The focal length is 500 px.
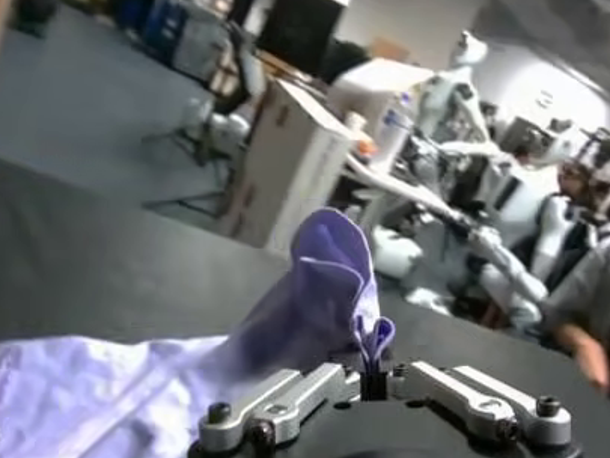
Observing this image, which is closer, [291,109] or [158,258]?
[158,258]

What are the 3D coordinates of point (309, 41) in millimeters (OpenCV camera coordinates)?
(23, -797, 2123)

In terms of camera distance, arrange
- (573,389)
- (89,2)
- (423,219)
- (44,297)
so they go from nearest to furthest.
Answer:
(44,297), (573,389), (423,219), (89,2)

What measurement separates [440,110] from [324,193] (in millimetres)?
1719

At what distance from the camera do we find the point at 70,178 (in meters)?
2.466

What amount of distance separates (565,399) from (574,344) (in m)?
0.622

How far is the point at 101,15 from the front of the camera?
6.958 meters

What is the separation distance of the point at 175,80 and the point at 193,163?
256.5 centimetres

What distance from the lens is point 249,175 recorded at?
184.4cm

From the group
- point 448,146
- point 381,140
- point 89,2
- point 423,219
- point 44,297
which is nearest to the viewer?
point 44,297

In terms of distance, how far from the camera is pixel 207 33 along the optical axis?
6023 mm

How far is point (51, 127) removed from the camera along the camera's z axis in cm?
292.9

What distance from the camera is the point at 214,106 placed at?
3.886 m

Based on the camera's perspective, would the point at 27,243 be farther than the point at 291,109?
No

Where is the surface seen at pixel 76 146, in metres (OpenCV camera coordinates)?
(-1.244, -0.447, 2.823)

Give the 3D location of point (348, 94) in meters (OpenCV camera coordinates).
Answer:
(0.248, -0.750, 2.759)

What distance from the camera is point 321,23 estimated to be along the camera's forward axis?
2106 mm

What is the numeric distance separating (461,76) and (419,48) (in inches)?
170.62

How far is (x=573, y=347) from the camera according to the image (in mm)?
1209

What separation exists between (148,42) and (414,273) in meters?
4.971

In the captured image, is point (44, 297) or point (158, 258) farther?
point (158, 258)

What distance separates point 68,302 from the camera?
40.9 centimetres

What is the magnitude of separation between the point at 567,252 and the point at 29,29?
4721 mm
